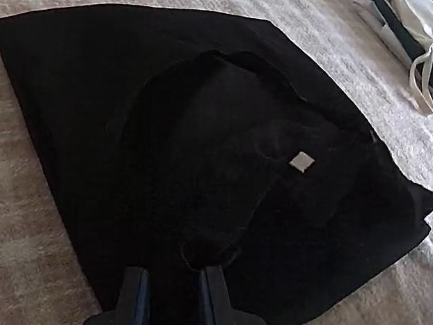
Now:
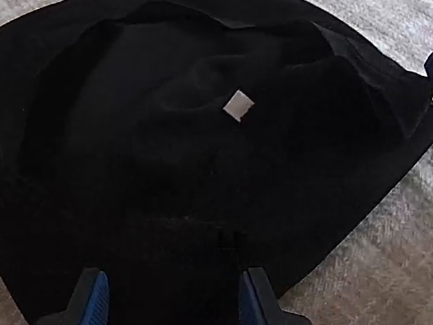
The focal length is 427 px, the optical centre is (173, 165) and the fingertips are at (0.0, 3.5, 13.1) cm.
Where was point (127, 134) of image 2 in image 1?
[214, 161]
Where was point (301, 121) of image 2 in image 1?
[337, 200]
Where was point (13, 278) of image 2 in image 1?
[84, 251]
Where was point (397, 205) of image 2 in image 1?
[377, 287]
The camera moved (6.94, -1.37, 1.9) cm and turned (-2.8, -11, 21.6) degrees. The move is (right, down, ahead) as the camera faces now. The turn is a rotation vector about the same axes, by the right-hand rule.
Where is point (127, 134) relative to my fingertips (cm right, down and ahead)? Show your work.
In image 1: (214, 161)
Lens distortion: small
Without the rotation = (214, 161) rotated by (2.8, 11, -21.6) degrees = (289, 109)
Shift in x = 289 − 127 = 162 px
Pixels from centre = 289 − 173 = 116 px
Depth = (focal length × move right − pixels from centre × move ahead) / shift = (427 × 6.94 − 116 × 1.9) / 162 = (2963.38 − 220.4) / 162 = 2742.98 / 162 = 16.9 cm
Right of the camera = (x − centre x) × depth / focal length = (127 − 173) × 16.9 / 427 = -1.8 cm
Down from the camera = (y − centre y) × depth / focal length = (134 − 165) × 16.9 / 427 = -1.2 cm
From the fingertips = (right, down, depth) − fingertips = (-1.8, -1.2, 16.9) − (0.0, 3.5, 13.1) = (-1.8, -4.7, 3.8) cm
Would closing now pinch that exact spot? no
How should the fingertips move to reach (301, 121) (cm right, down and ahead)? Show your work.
In image 1: (337, 200)
Lens distortion: large, but it has little effect on this depth
Without the rotation = (337, 200) rotated by (2.8, 11, -21.6) degrees = (436, 96)
Shift in x = 436 − 301 = 135 px
Pixels from centre = 436 − 173 = 263 px
Depth = (focal length × move right − pixels from centre × move ahead) / shift = (427 × 6.94 − 263 × 1.9) / 135 = (2963.38 − 499.7) / 135 = 2463.68 / 135 = 18.2 cm
Right of the camera ≈ 5.7 cm
Down from the camera ≈ -2.0 cm
From the fingertips = (right, down, depth) − fingertips = (5.7, -2.0, 18.2) − (0.0, 3.5, 13.1) = (5.7, -5.5, 5.1) cm
Would closing now pinch that exact spot? no
